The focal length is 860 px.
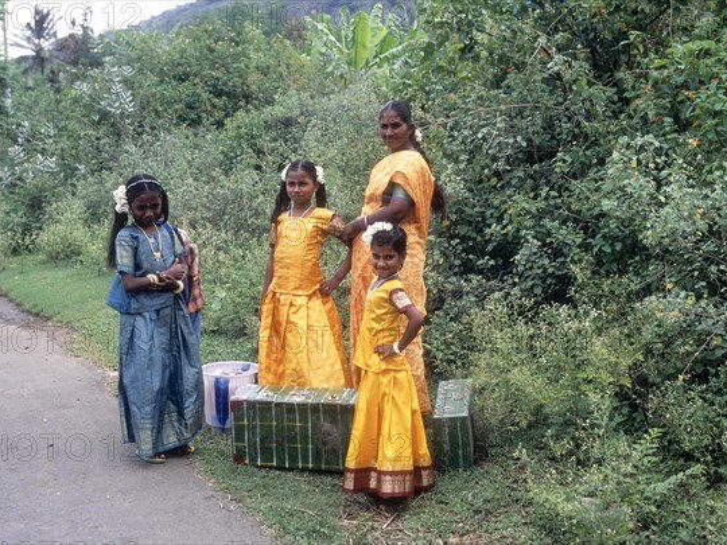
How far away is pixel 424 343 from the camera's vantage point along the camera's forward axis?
22.7 ft

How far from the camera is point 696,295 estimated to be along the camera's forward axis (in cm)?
535

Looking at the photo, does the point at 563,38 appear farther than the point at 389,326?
Yes

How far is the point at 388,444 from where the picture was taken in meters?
4.80

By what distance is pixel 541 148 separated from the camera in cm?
754

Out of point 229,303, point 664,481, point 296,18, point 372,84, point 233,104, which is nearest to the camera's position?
point 664,481

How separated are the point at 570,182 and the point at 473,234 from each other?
0.91 metres

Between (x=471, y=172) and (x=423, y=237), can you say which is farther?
(x=471, y=172)

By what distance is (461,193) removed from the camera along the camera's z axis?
24.2 ft

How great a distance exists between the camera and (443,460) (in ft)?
17.3

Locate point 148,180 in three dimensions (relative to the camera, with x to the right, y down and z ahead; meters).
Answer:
(-1.42, -0.60, 5.65)

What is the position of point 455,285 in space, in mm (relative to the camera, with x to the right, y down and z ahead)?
(765, 112, 7114)

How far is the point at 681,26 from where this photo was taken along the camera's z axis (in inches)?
295

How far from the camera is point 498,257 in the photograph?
744 cm

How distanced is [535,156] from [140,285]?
3718 mm

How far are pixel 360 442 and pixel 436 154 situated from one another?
3.67 metres

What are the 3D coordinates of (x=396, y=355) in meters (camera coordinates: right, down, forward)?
(0.19, 0.48, 4.94)

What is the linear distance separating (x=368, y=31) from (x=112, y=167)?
218 inches

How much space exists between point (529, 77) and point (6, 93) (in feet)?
86.0

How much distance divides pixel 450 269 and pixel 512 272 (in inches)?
21.3

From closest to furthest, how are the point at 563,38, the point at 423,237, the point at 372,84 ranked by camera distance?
1. the point at 423,237
2. the point at 563,38
3. the point at 372,84

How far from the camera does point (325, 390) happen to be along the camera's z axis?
5616mm
